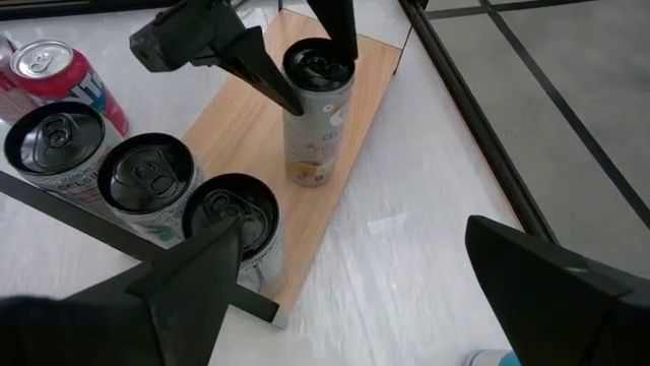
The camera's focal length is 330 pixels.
Need the left-right offset of the silver can located at (62,138) wrt the fingertips. Reply in plain English.
Answer:
Around 173 millimetres to the left.
Determine whether the neighbour can located at (149,178) is positioned to the right of the gripper in the frame.
Answer:
No
what depth is the neighbour can located at (149,178) at
Reply in plain English.
Answer:
Around 195 millimetres.
Along the direction of approach, how far does the silver can located at (62,138) lie ahead of the tips? Reply in plain English.
Answer:
102 millimetres in the pointing direction.
